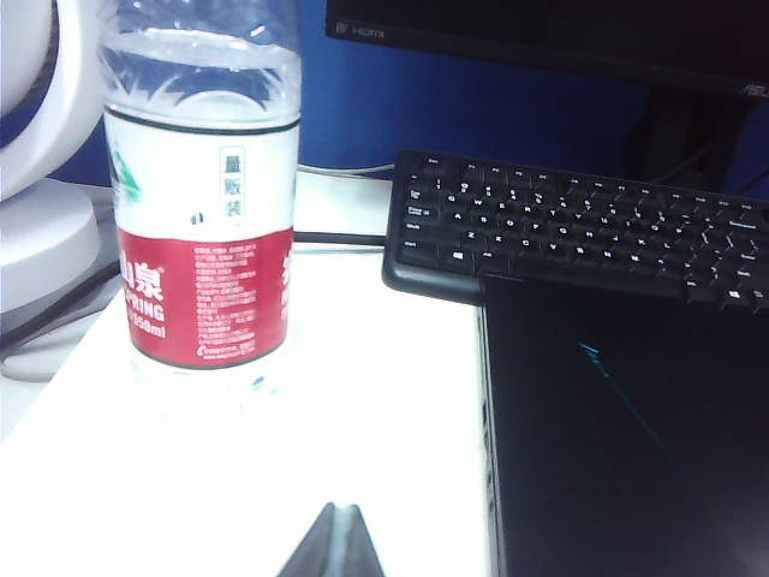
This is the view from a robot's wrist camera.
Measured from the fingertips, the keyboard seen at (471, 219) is 312 millimeters away.
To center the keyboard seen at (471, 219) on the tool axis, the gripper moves 61 millimeters right and 64 millimeters down.
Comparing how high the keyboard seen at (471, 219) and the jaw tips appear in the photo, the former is higher.
